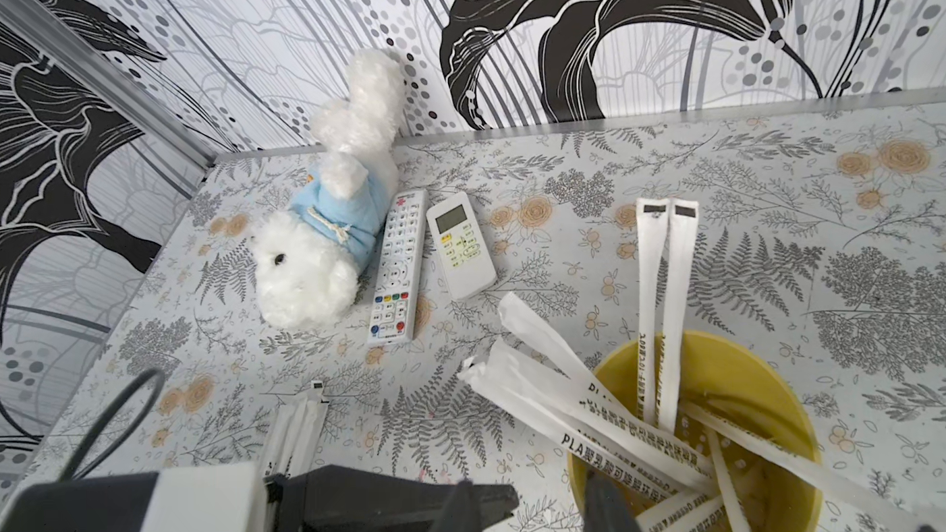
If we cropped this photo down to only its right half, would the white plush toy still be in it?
no
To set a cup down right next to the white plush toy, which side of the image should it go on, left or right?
left
